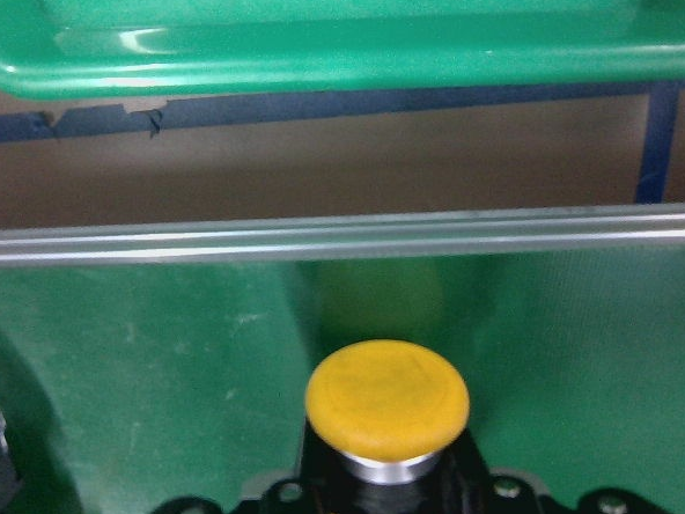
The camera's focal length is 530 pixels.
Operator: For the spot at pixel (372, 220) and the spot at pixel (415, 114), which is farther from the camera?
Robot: spot at pixel (415, 114)
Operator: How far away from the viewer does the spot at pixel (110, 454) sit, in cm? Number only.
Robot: 16.3
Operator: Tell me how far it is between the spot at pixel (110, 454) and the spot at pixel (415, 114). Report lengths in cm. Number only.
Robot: 14.9
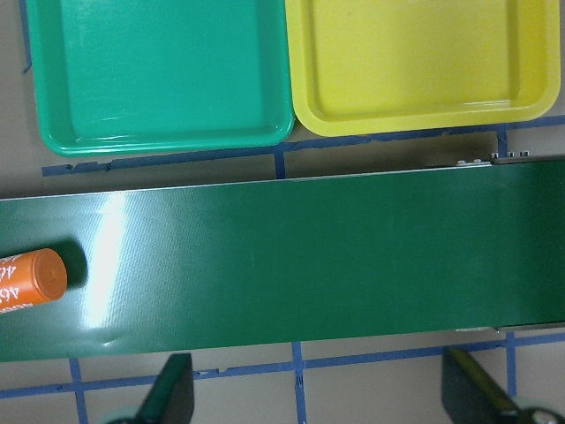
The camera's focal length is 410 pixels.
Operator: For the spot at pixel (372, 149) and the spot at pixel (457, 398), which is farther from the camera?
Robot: spot at pixel (372, 149)
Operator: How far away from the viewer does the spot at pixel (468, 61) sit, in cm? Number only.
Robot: 42.1
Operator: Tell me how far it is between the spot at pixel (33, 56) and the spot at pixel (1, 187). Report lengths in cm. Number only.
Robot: 14.3
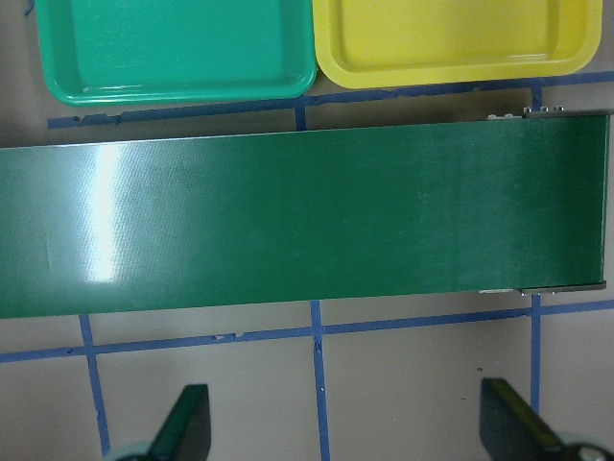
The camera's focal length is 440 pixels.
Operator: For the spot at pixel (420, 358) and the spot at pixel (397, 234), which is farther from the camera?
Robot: spot at pixel (420, 358)
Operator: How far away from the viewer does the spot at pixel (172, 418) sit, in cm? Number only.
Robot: 12.1
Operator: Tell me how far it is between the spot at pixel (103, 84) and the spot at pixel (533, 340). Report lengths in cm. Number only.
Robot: 52.1
